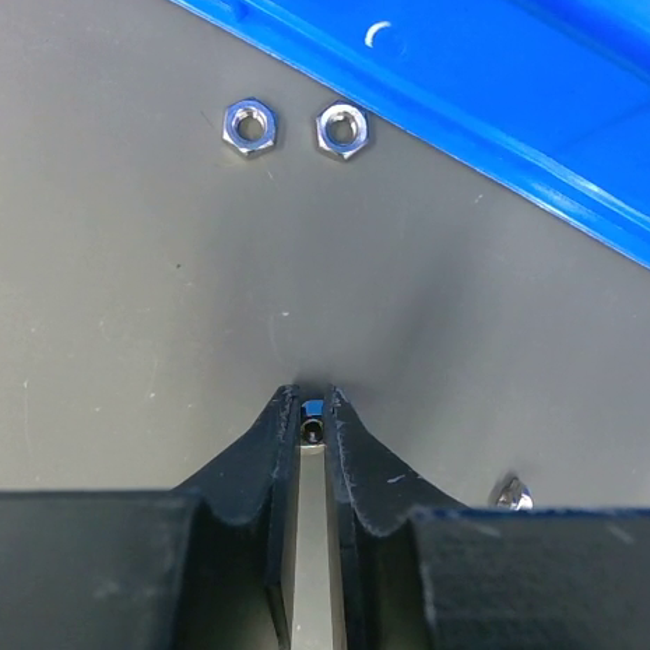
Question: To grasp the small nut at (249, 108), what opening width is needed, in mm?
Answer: 14 mm

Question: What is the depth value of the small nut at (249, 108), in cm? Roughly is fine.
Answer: 14 cm

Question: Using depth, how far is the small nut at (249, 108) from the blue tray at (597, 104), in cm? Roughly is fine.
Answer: 9 cm

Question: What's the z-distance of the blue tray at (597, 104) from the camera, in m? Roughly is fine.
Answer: 0.14 m

